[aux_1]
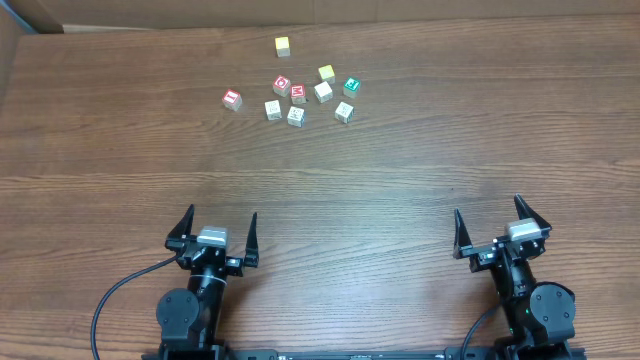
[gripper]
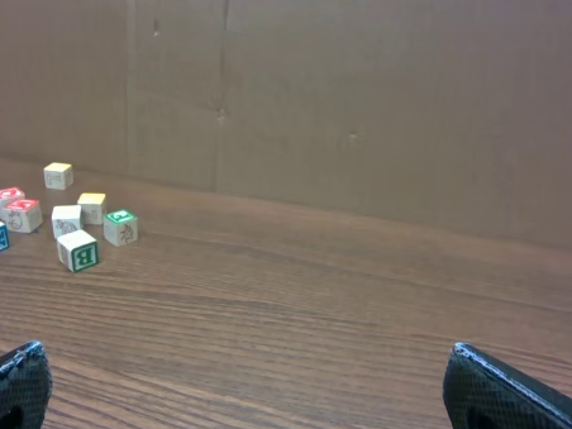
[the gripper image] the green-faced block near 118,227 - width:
37mm
